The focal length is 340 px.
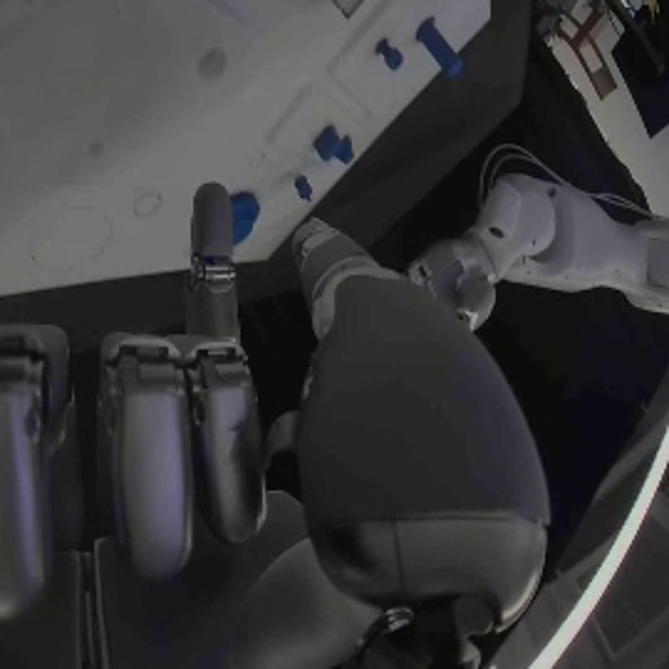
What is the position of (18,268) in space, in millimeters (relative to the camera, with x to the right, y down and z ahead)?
(-219, -34, 161)

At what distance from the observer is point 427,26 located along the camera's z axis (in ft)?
0.746

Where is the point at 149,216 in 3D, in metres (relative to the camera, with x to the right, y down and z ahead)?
(-0.143, -0.074, 0.226)

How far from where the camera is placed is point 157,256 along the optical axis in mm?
278

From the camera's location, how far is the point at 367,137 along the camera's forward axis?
34.7cm

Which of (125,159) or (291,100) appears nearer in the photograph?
(125,159)

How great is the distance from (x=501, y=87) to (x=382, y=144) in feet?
0.981

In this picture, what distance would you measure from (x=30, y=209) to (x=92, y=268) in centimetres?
9.3

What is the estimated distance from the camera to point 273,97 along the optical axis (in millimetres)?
210

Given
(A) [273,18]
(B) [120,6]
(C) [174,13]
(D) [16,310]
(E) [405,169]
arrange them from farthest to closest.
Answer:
(E) [405,169], (D) [16,310], (A) [273,18], (C) [174,13], (B) [120,6]

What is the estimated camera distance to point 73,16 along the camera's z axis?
81 mm

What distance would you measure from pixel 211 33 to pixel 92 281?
204 mm

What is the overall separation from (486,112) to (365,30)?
461 millimetres

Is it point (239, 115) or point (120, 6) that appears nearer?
point (120, 6)

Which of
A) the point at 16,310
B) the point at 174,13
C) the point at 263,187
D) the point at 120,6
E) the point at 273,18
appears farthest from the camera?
the point at 263,187

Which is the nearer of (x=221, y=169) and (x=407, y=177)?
(x=221, y=169)

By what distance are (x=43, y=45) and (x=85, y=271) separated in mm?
176

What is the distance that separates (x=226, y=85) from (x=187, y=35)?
0.045 metres

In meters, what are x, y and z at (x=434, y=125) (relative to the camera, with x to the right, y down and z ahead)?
(0.155, -0.239, 0.445)

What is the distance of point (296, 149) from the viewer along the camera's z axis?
0.281 metres

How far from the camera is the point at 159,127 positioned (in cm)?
16.1

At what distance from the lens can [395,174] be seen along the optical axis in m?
0.508

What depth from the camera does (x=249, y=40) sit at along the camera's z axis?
0.515 feet
